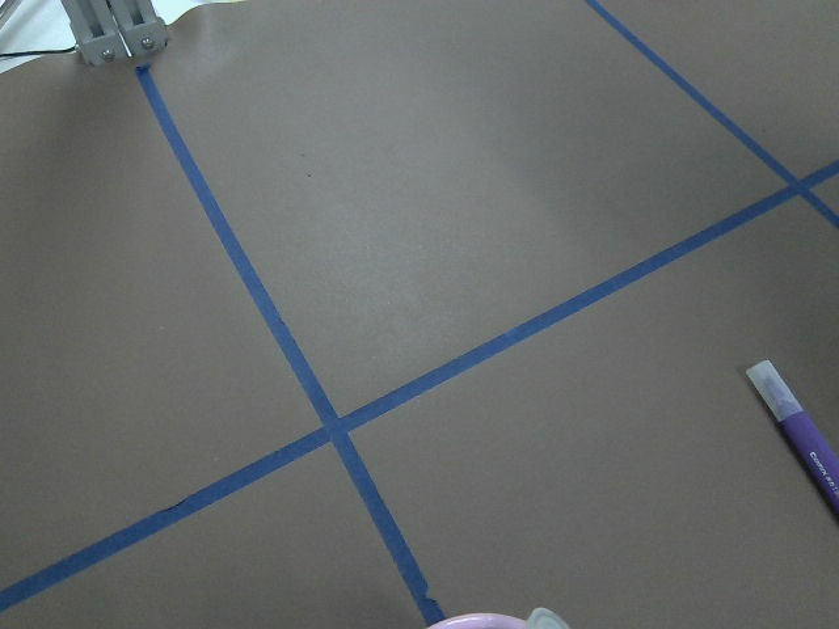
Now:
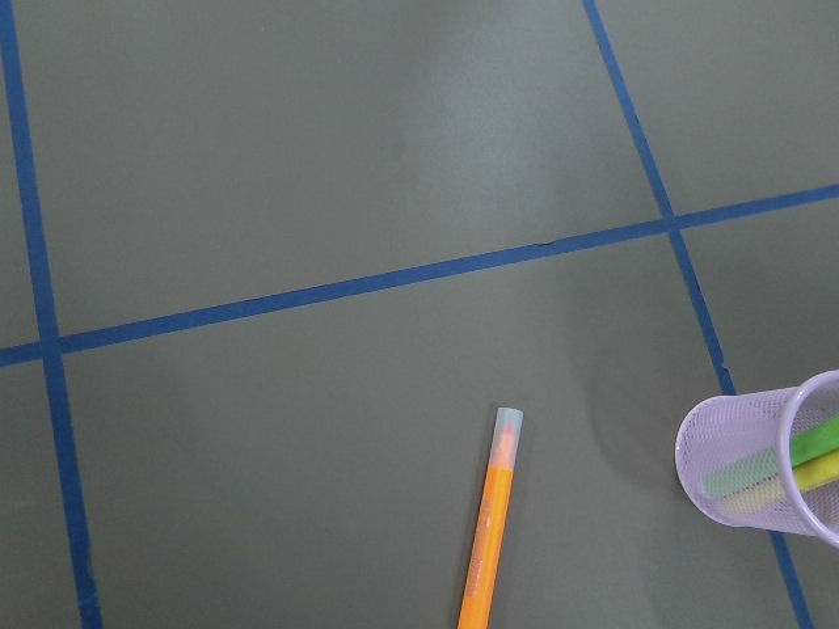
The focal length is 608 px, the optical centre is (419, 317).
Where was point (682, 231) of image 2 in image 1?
[351, 433]
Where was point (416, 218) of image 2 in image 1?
[1, 526]
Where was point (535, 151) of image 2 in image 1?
[156, 396]
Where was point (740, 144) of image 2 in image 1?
[410, 309]
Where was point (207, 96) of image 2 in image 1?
out of view
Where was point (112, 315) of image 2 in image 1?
out of view
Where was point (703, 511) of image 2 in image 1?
out of view
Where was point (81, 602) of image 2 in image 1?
out of view
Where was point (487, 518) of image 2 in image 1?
out of view
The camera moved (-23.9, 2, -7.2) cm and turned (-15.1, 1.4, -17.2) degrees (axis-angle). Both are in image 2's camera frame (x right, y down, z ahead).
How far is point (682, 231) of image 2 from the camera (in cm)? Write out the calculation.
Match in image 1: (351, 433)
Lens distortion: small
Corrected for the turn = (351, 433) rotated by (15.1, -1.4, 17.2) degrees = (330, 246)
Shift in x = 330 − 682 = -352 px
Pixels from centre = 330 − 419 = -89 px
Depth = (focal length × move right − pixels from centre × move ahead) / shift = (608 × (-23.9) − (-89) × (-7.2)) / (-352) = (-14531.2 − 640.8) / (-352) = -15172 / (-352) = 43.1 cm
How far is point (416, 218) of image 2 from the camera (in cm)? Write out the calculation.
Match in image 1: (1, 526)
Lens distortion: small
Corrected for the turn = (1, 526) rotated by (15.1, -1.4, 17.2) degrees = (-29, 231)
Shift in x = -29 − 416 = -445 px
Pixels from centre = -29 − 419 = -448 px
Depth = (focal length × move right − pixels from centre × move ahead) / shift = (608 × (-23.9) − (-448) × (-7.2)) / (-445) = (-14531.2 − 3225.6) / (-445) = -17756.8 / (-445) = 39.9 cm
